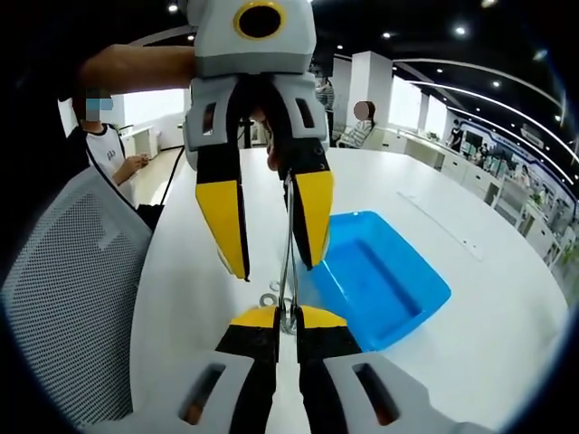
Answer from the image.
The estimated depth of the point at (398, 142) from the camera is 272.0 centimeters.
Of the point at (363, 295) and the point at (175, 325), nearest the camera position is the point at (175, 325).
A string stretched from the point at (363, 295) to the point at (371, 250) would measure 8.3 centimeters.
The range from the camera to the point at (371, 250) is 26.4 centimeters.
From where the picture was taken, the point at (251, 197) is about 38.1 centimeters away.
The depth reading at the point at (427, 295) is 16.8 centimeters.
